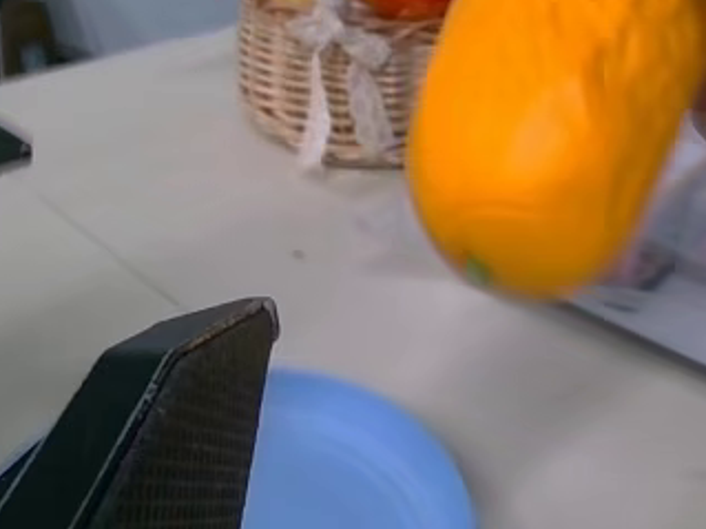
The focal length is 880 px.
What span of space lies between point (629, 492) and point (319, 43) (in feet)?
1.118

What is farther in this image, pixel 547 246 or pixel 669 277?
pixel 669 277

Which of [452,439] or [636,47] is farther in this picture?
[452,439]

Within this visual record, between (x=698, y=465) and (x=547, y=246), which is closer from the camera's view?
(x=547, y=246)

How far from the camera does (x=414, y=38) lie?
0.597 meters

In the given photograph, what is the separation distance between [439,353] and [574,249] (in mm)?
309

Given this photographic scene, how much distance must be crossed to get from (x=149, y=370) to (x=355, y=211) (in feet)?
1.635

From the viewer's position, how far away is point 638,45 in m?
0.144

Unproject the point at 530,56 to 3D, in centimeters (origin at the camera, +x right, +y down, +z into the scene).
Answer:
(2.9, -3.4, 14.3)

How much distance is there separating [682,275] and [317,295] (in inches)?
8.02

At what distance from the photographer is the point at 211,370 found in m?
0.082

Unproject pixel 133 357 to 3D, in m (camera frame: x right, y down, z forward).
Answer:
(-0.019, 0.008, 0.080)

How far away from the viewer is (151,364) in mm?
78

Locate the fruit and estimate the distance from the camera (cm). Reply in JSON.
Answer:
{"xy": [549, 85], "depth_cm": 13.9}

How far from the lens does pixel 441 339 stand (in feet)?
1.497

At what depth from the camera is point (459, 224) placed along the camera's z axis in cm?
14.4

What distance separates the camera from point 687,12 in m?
0.151

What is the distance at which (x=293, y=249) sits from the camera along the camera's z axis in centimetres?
53.8
